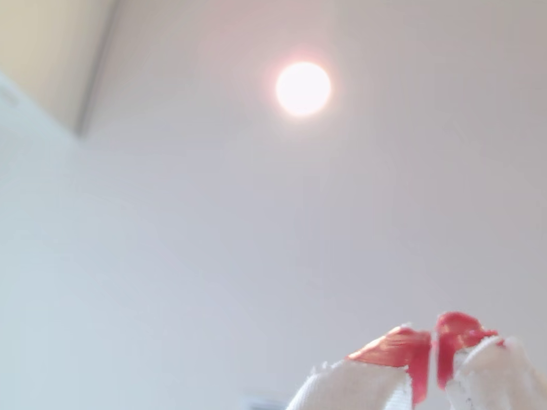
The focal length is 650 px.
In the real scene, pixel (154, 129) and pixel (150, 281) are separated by 23.1cm, point to point.
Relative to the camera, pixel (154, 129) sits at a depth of 96.6cm.
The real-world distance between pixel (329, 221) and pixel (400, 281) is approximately 13.3cm.
